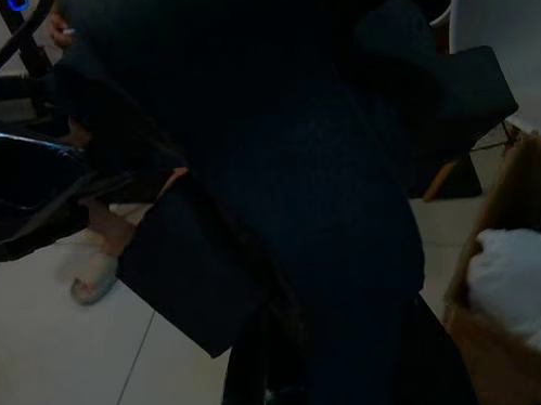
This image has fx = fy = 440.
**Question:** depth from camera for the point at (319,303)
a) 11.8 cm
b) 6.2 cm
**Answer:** b) 6.2 cm

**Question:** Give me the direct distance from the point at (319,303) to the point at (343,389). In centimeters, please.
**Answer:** 1.5 cm

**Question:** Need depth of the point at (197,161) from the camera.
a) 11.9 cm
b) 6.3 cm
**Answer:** b) 6.3 cm

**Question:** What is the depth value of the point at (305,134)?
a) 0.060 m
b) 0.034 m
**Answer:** a) 0.060 m

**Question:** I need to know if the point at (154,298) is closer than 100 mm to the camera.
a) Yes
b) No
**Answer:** a) Yes

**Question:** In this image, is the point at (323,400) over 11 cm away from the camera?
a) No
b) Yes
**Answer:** a) No

